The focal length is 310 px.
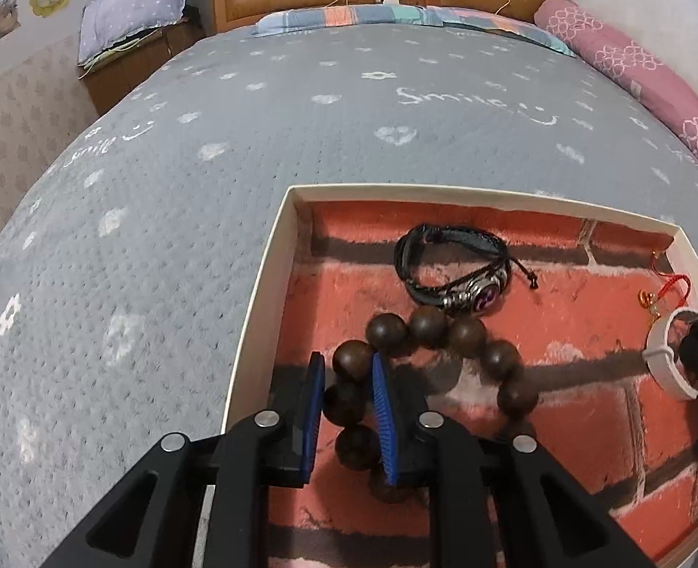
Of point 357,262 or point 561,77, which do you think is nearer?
point 357,262

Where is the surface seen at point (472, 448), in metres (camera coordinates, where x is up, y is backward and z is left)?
(-0.038, -0.060, -0.029)

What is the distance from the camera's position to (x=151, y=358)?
0.15 m

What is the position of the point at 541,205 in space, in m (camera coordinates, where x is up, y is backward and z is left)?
(0.050, -0.164, -0.122)

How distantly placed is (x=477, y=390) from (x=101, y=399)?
21.1 cm

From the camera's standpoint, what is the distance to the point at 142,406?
0.432ft

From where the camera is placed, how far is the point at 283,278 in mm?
162

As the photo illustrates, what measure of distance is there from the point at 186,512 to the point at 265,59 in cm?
75.7

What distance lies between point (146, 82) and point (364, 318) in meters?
1.03

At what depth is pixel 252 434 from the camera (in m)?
0.07

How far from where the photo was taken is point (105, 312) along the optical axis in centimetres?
16.8

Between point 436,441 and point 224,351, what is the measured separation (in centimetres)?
12.3

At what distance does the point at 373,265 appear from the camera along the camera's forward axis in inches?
6.97

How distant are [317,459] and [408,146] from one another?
0.25 metres

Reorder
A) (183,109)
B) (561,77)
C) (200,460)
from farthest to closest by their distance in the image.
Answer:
(561,77)
(183,109)
(200,460)

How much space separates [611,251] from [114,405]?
35.5 centimetres

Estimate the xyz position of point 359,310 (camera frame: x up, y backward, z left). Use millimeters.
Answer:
(-14, -161, -6)

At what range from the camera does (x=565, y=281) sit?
0.531ft

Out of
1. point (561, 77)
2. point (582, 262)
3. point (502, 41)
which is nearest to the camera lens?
point (582, 262)

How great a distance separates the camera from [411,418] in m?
0.07

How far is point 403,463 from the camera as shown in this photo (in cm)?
6.1

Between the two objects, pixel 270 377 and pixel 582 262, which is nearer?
pixel 270 377

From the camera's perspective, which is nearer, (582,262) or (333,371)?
(333,371)
